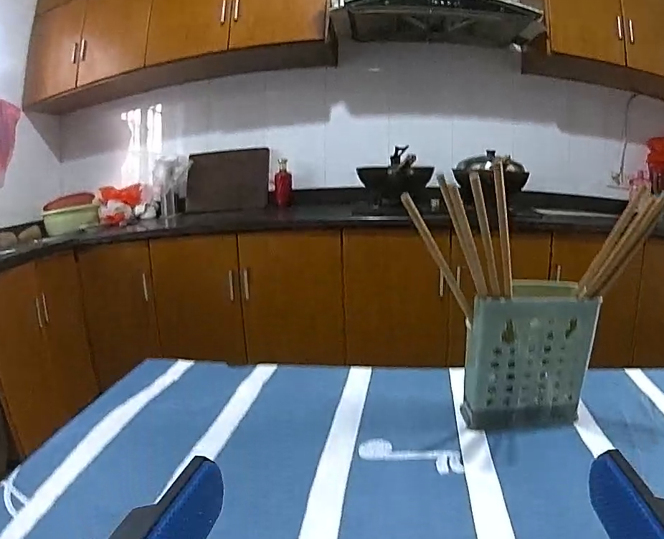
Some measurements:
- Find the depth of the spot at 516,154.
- Close to 76 inches.
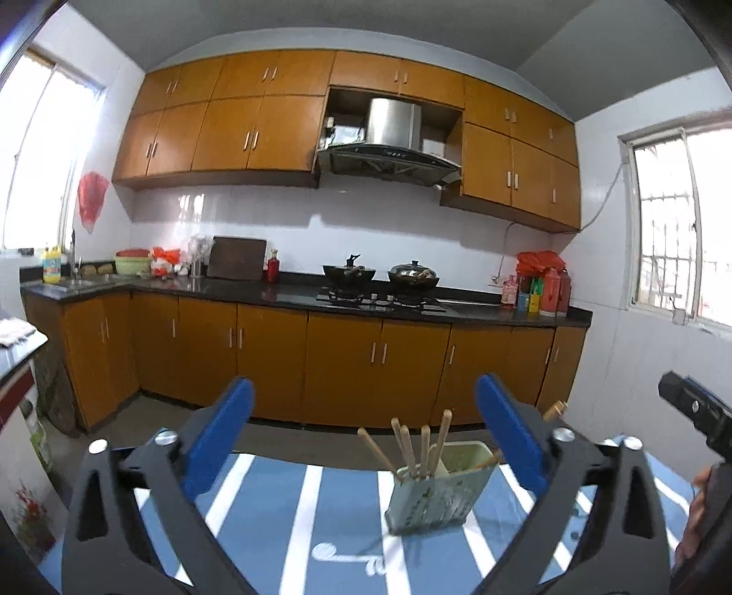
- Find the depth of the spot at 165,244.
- Close to 70 inches.
